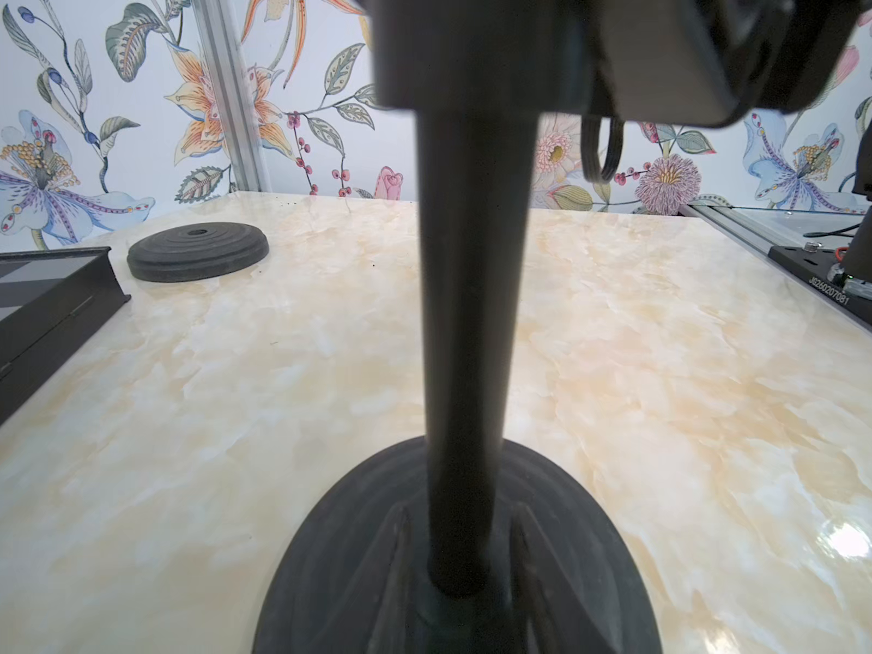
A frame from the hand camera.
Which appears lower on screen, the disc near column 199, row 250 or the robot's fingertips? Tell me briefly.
In the 2D image, the robot's fingertips appear lower than the disc near column 199, row 250.
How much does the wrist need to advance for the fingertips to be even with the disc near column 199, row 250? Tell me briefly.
9.7 in from the fingertips.
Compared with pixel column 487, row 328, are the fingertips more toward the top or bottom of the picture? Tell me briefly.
The fingertips are closer to the bottom edge than pixel column 487, row 328.
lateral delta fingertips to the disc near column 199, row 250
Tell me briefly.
About 8.9 in to the left, I think.
